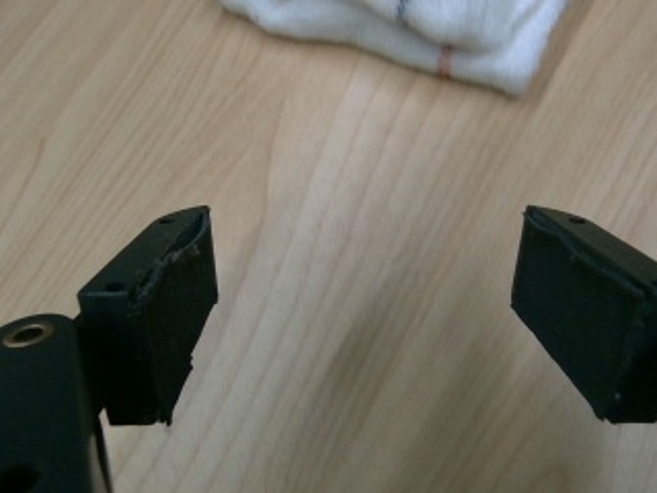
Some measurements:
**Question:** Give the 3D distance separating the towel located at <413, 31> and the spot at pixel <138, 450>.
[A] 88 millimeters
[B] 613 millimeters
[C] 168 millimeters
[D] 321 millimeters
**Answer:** C

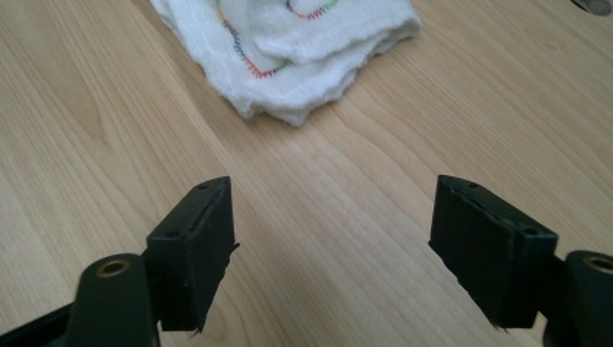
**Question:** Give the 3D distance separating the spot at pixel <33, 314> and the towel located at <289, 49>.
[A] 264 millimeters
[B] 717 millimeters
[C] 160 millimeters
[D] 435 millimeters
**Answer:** C

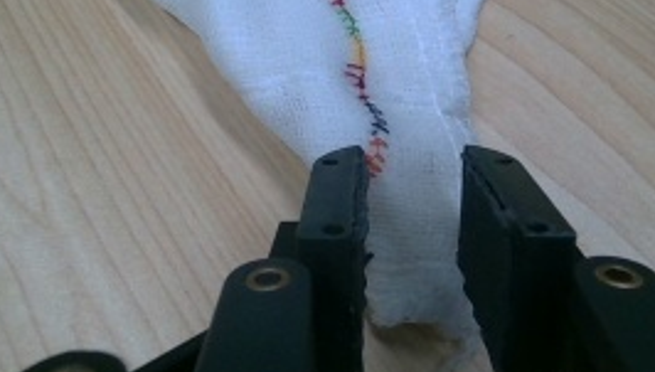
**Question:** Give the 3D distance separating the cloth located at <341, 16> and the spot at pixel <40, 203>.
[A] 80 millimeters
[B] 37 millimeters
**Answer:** A

